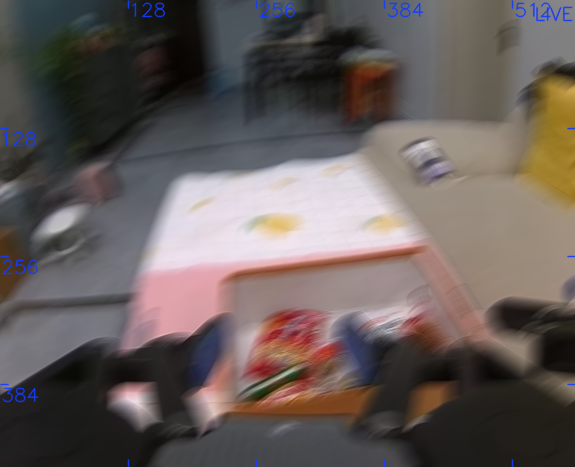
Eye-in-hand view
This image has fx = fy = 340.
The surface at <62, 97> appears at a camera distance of 2.25 meters.
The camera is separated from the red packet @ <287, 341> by 0.47 meters.
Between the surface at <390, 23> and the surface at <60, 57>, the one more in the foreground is the surface at <60, 57>.
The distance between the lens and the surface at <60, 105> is 2.29 meters.
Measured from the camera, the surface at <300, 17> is 4.36 meters away.
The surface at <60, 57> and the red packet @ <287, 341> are 2.87 meters apart.
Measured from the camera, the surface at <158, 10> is 4.64 meters away.
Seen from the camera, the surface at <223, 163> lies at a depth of 2.27 meters.
